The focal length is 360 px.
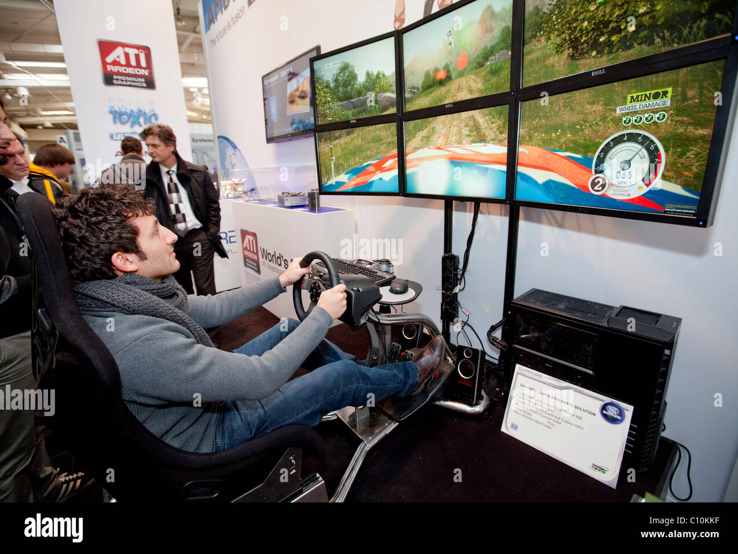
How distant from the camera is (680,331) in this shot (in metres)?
1.49

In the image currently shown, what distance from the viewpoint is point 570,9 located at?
4.16 feet

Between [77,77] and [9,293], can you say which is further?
[77,77]

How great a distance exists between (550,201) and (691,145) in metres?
0.47

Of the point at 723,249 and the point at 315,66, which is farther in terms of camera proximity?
the point at 315,66

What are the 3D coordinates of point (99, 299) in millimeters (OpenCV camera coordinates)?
(-675, 56, 897)

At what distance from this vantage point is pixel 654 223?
149cm

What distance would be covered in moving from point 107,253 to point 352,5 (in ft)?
8.82

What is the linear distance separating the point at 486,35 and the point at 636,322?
1.36m

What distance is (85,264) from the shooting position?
0.94 metres

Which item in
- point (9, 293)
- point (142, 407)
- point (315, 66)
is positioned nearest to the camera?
point (142, 407)

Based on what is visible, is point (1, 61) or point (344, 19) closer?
point (344, 19)

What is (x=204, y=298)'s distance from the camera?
1559 millimetres

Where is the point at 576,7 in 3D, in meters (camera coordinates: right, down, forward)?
(0.73, -0.95, 1.25)

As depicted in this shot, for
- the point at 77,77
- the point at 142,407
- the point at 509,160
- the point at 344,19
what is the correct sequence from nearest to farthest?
1. the point at 142,407
2. the point at 509,160
3. the point at 344,19
4. the point at 77,77

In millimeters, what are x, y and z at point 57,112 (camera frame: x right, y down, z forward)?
(-10576, -5560, 12143)

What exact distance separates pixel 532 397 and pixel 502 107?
133cm

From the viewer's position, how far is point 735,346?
1340mm

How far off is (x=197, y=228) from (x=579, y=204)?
9.21 feet

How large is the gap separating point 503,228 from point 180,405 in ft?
6.04

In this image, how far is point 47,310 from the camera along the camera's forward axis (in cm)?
78

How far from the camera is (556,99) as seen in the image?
137 centimetres

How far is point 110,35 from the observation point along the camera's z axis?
4.05m
